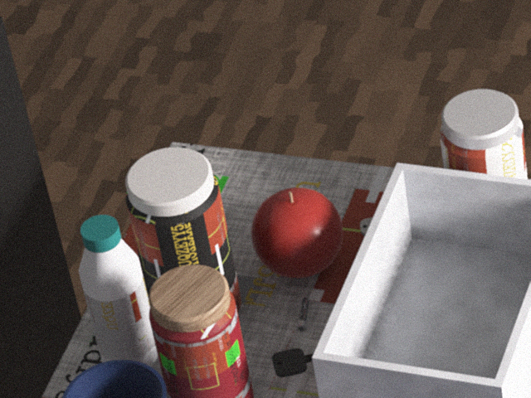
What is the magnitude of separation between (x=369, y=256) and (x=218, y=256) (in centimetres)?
12.1

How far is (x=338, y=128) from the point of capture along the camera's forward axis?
11.398 feet

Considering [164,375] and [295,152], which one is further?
[295,152]

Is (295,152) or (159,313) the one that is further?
(295,152)

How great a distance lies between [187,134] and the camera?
350.9 cm

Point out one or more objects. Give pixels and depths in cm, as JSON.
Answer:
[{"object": "key", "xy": [290, 362], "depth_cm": 195.1}]

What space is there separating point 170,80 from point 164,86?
0.054 ft

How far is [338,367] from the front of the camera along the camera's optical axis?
1.84 meters

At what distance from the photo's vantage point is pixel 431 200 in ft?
6.57

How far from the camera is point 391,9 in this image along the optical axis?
3660 millimetres

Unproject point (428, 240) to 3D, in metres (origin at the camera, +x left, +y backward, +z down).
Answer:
(-0.137, -2.034, 0.034)

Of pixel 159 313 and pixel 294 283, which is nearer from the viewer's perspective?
pixel 159 313

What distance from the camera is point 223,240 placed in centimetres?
194.3

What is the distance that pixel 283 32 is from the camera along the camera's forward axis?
3654mm

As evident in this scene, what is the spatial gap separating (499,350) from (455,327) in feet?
0.15

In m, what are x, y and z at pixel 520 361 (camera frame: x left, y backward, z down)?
(-0.194, -1.842, 0.123)

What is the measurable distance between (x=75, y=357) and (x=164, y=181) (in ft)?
0.61

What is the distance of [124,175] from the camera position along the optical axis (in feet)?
11.36
